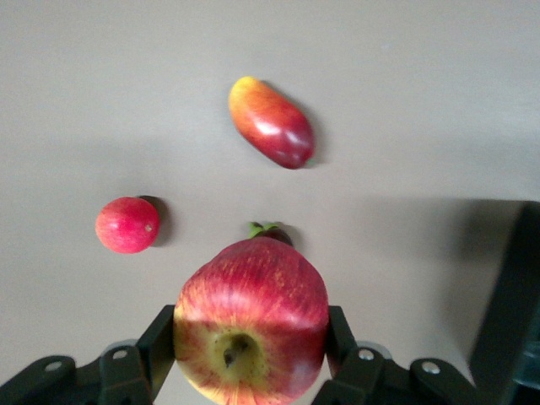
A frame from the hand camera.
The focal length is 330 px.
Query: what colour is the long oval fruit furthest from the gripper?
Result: it's red and orange with a yellow end.
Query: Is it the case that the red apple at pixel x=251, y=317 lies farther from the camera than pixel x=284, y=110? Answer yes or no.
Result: no
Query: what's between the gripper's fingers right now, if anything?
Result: there's a big apple between the fingers.
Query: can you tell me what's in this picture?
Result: a black gripper is around a large apple on a plain pale surface, with a mango-like fruit, a small round pinkish-red fruit and something with green leaves partly hidden behind the apple.
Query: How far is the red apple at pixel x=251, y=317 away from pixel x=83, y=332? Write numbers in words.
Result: fifty-six centimetres
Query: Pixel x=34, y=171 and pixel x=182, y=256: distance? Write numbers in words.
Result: twenty-eight centimetres
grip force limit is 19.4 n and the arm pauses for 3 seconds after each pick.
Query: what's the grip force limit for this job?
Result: 19.4 n
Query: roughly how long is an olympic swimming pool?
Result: 50 metres
